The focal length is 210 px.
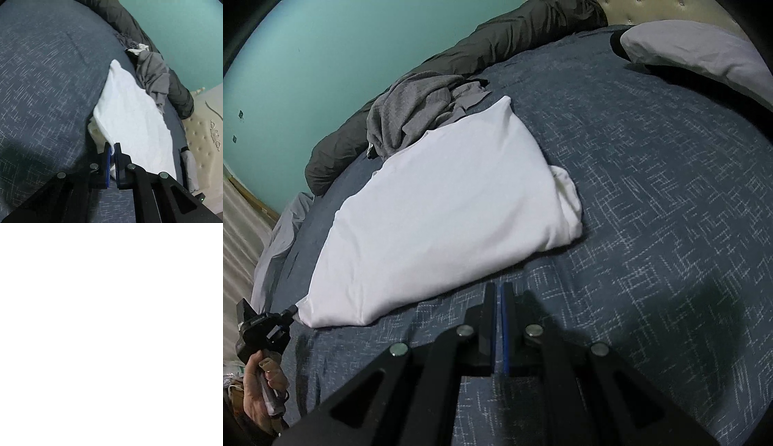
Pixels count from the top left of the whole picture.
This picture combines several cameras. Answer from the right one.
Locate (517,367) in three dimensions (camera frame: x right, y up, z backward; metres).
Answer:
(0.007, -0.046, -0.064)

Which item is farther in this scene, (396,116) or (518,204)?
(396,116)

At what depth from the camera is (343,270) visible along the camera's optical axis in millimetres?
251

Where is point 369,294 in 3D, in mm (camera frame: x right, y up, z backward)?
(-143, -64, -196)

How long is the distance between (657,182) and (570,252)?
8.8 centimetres

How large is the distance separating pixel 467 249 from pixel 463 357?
0.094 m

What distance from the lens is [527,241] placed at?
5.46 inches

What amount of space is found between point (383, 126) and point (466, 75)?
46.8cm

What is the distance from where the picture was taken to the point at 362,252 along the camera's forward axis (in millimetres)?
246

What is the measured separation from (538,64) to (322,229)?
2.671 feet

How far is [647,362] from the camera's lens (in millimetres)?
70

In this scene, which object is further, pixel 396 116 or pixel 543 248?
pixel 396 116

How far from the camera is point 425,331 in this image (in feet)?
0.499

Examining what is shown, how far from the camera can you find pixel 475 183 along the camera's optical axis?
7.96 inches

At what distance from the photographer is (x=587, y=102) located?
0.225m

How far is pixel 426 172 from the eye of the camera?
27.6 cm

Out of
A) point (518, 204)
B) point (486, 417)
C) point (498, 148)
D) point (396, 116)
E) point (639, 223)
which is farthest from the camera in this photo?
point (396, 116)
